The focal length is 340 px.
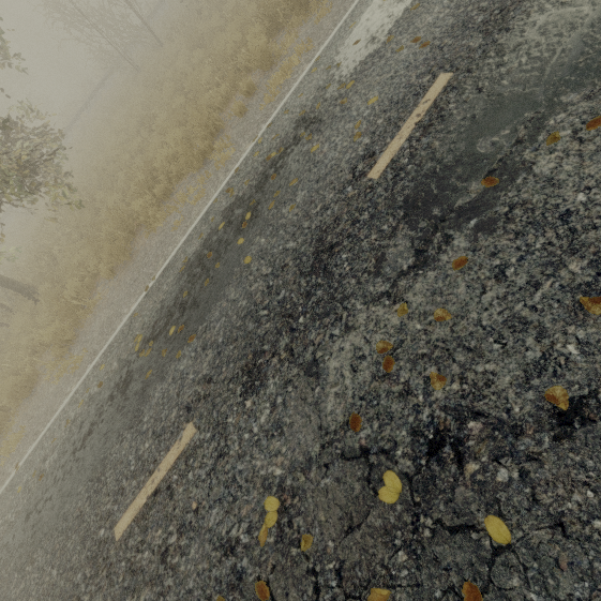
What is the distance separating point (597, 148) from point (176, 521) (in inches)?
195

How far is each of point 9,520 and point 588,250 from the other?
28.1 ft

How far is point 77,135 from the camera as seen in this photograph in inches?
1000

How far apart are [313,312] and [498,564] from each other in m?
2.41

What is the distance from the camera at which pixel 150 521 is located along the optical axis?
12.0 ft

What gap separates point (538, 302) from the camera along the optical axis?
2341mm

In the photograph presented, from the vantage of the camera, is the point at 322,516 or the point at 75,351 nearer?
the point at 322,516

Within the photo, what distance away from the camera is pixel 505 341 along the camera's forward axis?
2.36 m

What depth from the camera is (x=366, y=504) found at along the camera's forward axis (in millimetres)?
2437

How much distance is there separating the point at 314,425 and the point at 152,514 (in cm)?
220

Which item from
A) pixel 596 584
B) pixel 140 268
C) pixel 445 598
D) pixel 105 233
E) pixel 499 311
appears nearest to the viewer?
pixel 596 584

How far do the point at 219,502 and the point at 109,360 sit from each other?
159 inches

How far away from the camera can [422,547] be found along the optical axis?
213 cm

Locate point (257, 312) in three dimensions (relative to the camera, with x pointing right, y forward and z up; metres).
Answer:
(-0.50, 4.12, -0.15)

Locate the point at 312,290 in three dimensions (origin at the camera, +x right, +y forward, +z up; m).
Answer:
(0.14, 3.72, 0.10)

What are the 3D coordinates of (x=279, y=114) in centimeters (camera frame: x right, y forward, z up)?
(-39, 657, 349)

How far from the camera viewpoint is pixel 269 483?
2982 millimetres

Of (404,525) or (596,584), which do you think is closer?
(596,584)

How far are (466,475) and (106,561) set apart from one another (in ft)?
13.1

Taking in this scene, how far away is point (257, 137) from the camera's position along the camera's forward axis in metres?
6.71

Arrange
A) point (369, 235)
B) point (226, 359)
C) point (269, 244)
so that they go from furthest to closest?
point (269, 244)
point (226, 359)
point (369, 235)

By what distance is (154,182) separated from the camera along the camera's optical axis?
32.3 feet

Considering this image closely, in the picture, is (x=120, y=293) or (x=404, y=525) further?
(x=120, y=293)
